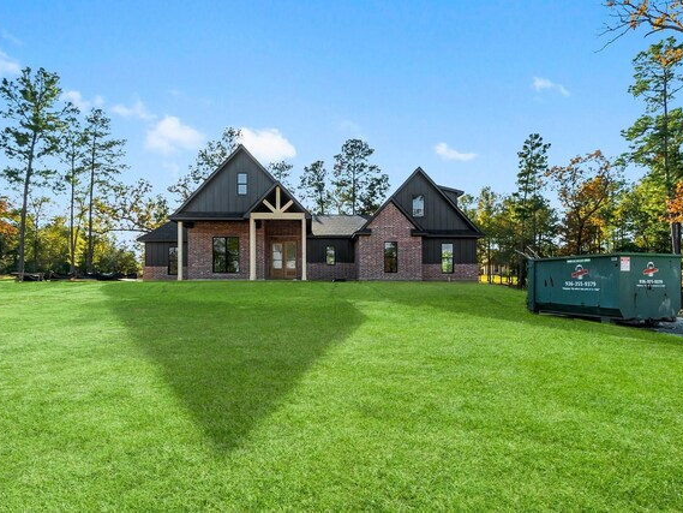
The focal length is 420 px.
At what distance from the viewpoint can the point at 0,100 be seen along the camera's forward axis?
28.2 meters

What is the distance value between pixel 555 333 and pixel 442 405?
555 cm

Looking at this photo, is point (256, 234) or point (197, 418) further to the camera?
point (256, 234)

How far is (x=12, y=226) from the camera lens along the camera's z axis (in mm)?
48261

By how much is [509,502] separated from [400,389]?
80.6 inches

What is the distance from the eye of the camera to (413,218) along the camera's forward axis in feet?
90.5

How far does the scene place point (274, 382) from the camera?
469 cm

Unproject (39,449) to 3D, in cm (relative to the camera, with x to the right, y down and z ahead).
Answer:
(-220, 141, 302)

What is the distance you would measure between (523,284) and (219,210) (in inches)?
883

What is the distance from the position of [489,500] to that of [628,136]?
33448mm

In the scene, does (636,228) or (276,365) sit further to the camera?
(636,228)

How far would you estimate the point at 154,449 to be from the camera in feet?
9.98

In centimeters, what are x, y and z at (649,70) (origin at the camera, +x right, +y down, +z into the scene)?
(1840, -1111, 2573)

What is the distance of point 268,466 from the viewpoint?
2.83 meters

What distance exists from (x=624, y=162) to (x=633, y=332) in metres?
26.6

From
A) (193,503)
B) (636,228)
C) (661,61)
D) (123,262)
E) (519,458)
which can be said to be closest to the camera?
(193,503)

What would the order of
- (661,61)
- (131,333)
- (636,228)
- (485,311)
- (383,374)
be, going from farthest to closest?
1. (636,228)
2. (661,61)
3. (485,311)
4. (131,333)
5. (383,374)

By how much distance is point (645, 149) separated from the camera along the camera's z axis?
28678 millimetres

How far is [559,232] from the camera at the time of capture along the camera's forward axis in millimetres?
37608

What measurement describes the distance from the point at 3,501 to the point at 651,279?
1317 cm

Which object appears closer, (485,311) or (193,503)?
(193,503)

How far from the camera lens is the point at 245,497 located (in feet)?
8.16

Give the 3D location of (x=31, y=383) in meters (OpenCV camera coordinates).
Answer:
(-3.39, 1.39, 4.55)
